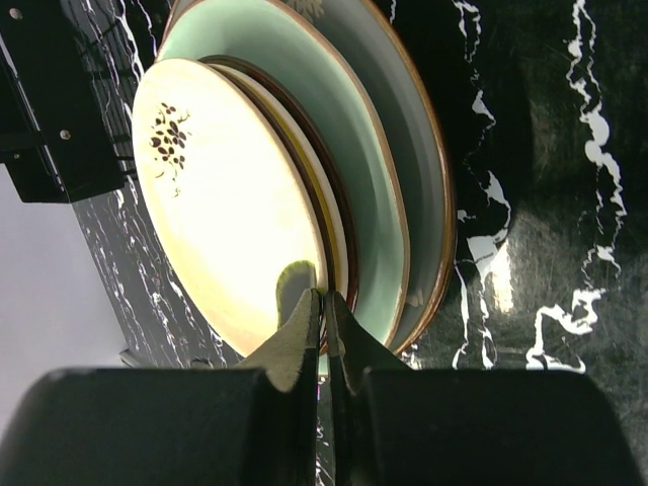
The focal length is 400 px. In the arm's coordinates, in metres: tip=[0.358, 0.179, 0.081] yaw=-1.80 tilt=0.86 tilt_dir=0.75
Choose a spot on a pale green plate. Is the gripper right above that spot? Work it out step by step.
Pale green plate: pixel (261, 32)
Going straight down, the gripper lands at: (351, 282)
Offset right in the image ~ -0.050 m
Offset up in the image ~ 0.091 m
Image right, in the arm's axes = (cos(yaw), sin(yaw)) = (cos(-1.80), sin(-1.80)) = (-0.227, -0.974)
Image up, in the arm's axes = (-sin(yaw), cos(yaw)) = (0.974, -0.227)
Move = offset right * image right + offset up * image up = -0.050 * (-0.227, -0.974) + 0.091 * (0.974, -0.227) = (0.100, 0.028) m
Goal = tip + move = (0.358, 0.179) + (0.100, 0.028) = (0.458, 0.207) m
Length of the move = sqrt(0.100**2 + 0.028**2) = 0.104 m
Lined up (within 0.02 m)? 0.104 >= 0.02, so no
